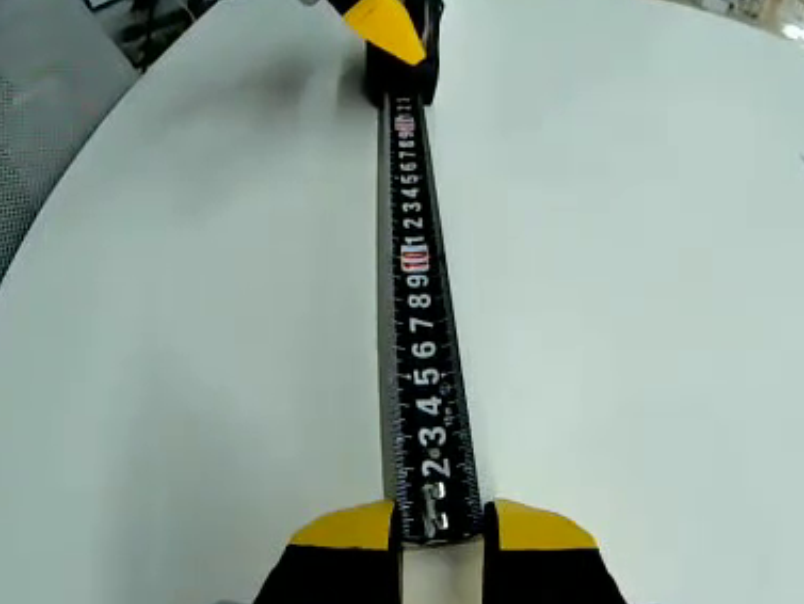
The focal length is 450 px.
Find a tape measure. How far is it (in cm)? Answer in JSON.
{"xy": [436, 494], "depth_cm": 10.9}
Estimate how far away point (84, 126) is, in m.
0.270
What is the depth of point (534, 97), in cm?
27.2
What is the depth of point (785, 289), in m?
0.180
